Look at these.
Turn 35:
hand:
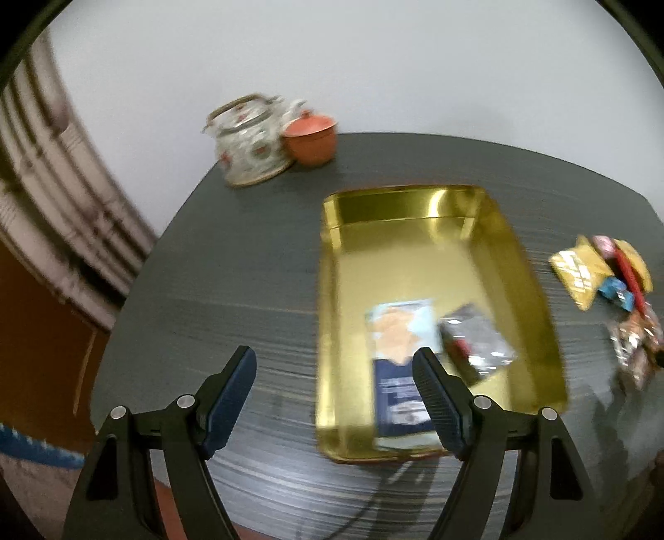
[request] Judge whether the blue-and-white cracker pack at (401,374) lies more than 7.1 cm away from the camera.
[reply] Yes
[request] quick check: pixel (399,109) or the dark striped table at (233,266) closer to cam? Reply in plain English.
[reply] It's the dark striped table at (233,266).
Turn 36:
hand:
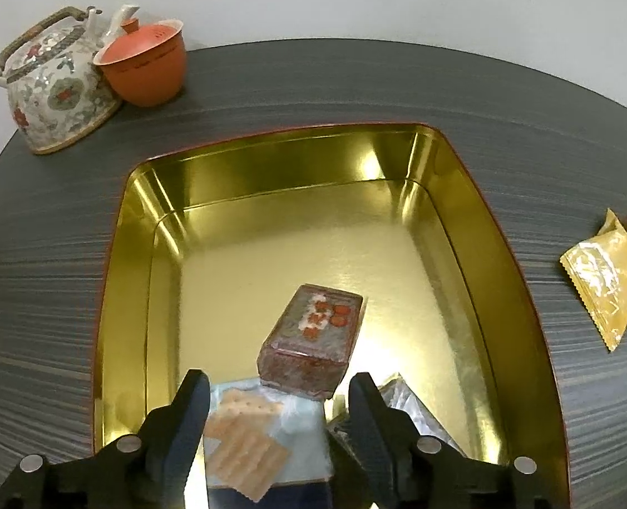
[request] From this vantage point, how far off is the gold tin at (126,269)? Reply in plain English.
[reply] It's 14.6 cm away.
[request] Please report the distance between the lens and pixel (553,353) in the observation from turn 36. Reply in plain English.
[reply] I'd estimate 15.4 cm.
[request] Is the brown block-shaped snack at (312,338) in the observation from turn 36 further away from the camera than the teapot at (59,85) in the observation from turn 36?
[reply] No
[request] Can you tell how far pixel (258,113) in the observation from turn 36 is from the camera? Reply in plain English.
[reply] Maybe 26.2 cm.
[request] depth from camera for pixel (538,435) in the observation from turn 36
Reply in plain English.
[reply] 10.6 cm or so.
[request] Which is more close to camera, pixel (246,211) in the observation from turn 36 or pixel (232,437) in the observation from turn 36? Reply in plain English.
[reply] That would be pixel (232,437) in the observation from turn 36.
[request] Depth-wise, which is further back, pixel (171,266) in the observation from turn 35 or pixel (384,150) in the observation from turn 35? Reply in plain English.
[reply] Pixel (384,150) in the observation from turn 35, it's more distant.
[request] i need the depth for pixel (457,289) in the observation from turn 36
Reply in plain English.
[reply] That's 17.4 cm.
